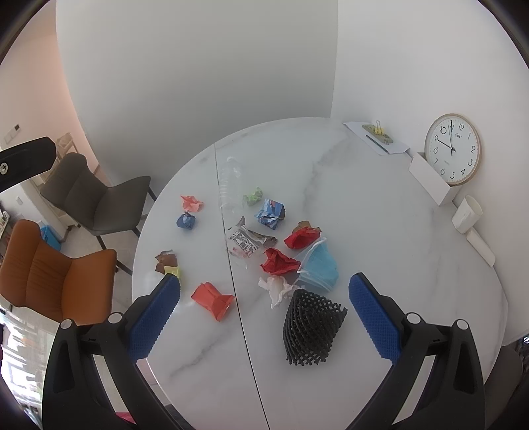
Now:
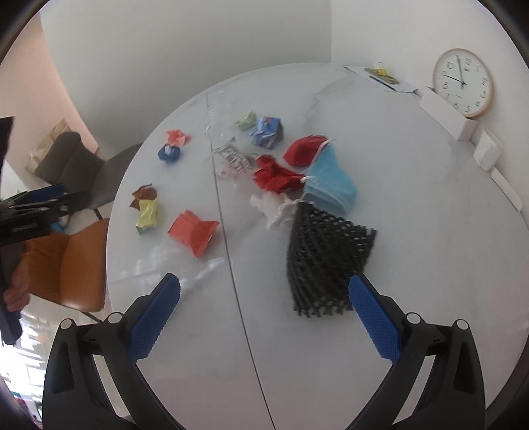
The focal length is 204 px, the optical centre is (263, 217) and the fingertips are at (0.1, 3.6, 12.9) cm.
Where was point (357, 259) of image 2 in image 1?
[333, 326]
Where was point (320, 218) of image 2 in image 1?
[308, 297]
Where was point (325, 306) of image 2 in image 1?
[308, 358]
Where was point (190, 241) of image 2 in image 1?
[212, 309]
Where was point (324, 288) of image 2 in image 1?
[309, 345]
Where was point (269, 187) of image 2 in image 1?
[273, 273]
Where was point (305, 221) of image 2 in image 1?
[298, 300]
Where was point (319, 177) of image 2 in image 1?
[310, 269]
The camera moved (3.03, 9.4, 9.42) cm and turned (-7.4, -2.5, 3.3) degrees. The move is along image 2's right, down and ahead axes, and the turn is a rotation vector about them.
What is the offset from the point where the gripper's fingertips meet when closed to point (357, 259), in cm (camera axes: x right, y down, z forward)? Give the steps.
Same point in image 1: (333, 326)
Lens distortion: too large to triangulate
Estimated depth ≈ 19.6 cm
Right of the camera ≈ 9.9 cm
Down from the camera ≈ 4.5 cm
Offset = (right, down, depth) − fingertips = (9.9, 4.5, 19.6) − (0.1, 3.6, 12.9) = (9.8, 0.9, 6.7) cm
Between the fingers? no
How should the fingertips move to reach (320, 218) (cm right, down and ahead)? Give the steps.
Same point in image 1: (308, 297)
Lens distortion: too large to triangulate
Estimated depth ≈ 22.4 cm
Right of the camera ≈ 6.5 cm
Down from the camera ≈ 0.1 cm
Offset = (right, down, depth) − fingertips = (6.5, 0.1, 22.4) − (0.1, 3.6, 12.9) = (6.4, -3.5, 9.5) cm
Between the fingers? no
